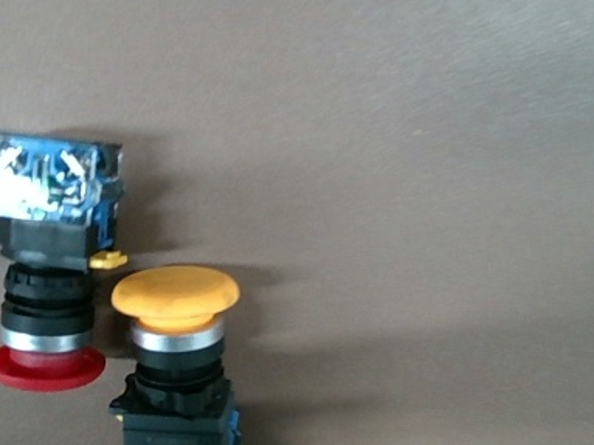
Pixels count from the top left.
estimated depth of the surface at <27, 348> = 17.3 cm
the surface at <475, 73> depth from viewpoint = 19.2 cm
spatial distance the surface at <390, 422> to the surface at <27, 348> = 12.4 cm
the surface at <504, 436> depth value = 20.9 cm
